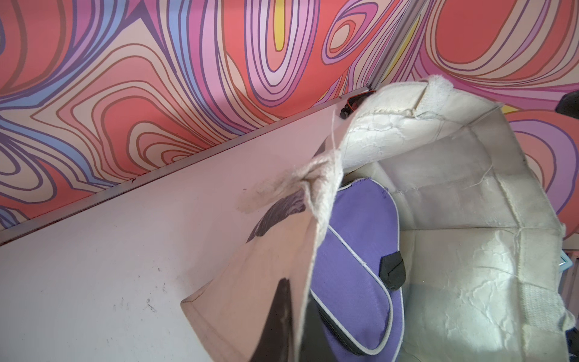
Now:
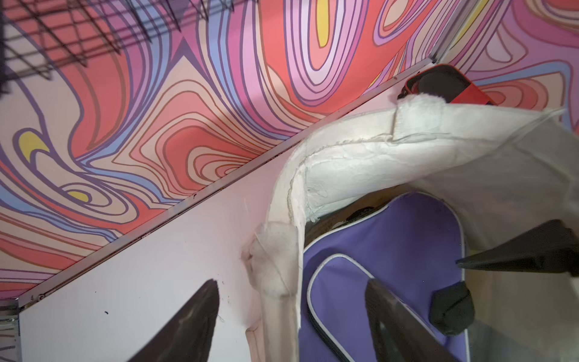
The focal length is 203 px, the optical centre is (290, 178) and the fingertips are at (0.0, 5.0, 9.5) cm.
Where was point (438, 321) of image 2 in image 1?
[385, 279]
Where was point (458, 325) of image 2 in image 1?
[397, 282]
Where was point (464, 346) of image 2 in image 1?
[399, 297]
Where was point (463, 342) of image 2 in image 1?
[399, 294]
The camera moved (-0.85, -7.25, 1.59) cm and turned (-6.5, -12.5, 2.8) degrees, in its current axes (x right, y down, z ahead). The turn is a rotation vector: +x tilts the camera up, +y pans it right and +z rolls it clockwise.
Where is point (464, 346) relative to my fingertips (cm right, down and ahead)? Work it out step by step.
Match in image 1: (399, 297)
Lens distortion: small
With the camera's turn undone = (399, 297) rotated by (6.5, 12.5, -2.8) degrees = (461, 277)
Disparity in y = 277 - 346 = -69 px
Pixels from centre = 277 - 178 = 99 px
Depth = (focal length × move down - pixels from centre × move ahead) / disparity = (203 × (-7.25) - 99 × 1.59) / (-69) = (-1471.75 - 157.41) / (-69) = -1629.16 / (-69) = 23.6 cm
Right of the camera ≈ 20.3 cm
Down from the camera ≈ 18.4 cm
Offset = (right, down, depth) - fingertips = (20.3, 18.4, 23.6) - (0.0, 5.0, 9.5) = (20.3, 13.4, 14.1) cm
Would the fingertips close on that exact spot? no
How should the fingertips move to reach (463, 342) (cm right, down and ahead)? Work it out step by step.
Match in image 1: (399, 294)
Lens distortion: small
With the camera's turn undone = (399, 294) rotated by (6.5, 12.5, -2.8) degrees = (461, 274)
Disparity in y = 274 - 342 = -68 px
Pixels from centre = 274 - 178 = 96 px
Depth = (focal length × move down - pixels from centre × move ahead) / disparity = (203 × (-7.25) - 96 × 1.59) / (-68) = (-1471.75 - 152.64) / (-68) = -1624.39 / (-68) = 23.9 cm
Right of the camera ≈ 20.5 cm
Down from the camera ≈ 18.3 cm
Offset = (right, down, depth) - fingertips = (20.5, 18.3, 23.9) - (0.0, 5.0, 9.5) = (20.5, 13.3, 14.4) cm
Would the fingertips close on that exact spot? no
